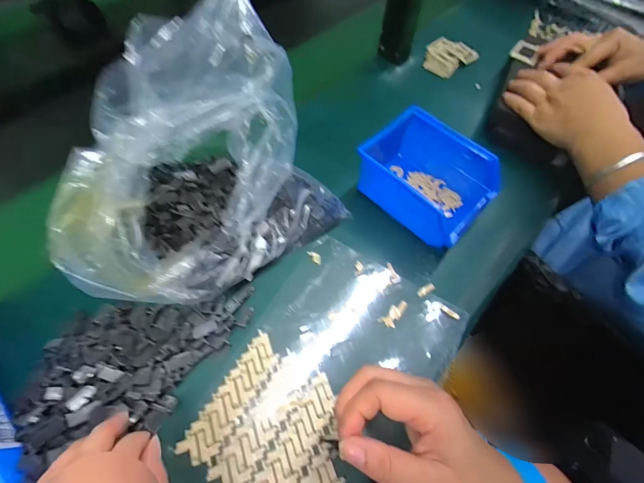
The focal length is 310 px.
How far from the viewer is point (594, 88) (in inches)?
13.36

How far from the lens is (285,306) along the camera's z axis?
324 mm

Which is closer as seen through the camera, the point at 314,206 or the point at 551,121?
the point at 314,206

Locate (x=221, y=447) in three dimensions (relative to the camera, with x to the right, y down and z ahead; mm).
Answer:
(-85, 174, 264)

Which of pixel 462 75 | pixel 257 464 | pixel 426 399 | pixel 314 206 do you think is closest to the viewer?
pixel 426 399

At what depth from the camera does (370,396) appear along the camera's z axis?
19.1 cm

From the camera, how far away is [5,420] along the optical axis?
24.8 centimetres

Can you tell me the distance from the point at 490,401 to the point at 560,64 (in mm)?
747

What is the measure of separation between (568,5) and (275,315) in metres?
0.756

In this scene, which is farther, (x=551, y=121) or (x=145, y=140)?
(x=551, y=121)

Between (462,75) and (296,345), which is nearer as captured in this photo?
(296,345)

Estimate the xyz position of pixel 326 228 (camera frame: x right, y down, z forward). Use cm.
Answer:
(0.5, -1.5, 36.8)

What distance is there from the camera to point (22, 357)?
287mm

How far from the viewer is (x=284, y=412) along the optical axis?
0.280 metres

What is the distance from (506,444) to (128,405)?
891mm

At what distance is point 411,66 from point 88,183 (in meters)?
0.491

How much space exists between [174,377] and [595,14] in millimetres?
851

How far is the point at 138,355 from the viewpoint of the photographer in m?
0.279

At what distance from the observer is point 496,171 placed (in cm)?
34.5

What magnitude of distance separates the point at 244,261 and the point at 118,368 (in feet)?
0.460

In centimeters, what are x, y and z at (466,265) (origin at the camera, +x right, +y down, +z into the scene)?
(16.5, 2.8, 35.7)

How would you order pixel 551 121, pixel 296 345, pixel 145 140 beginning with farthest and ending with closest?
pixel 551 121, pixel 296 345, pixel 145 140

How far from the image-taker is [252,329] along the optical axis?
0.310 metres
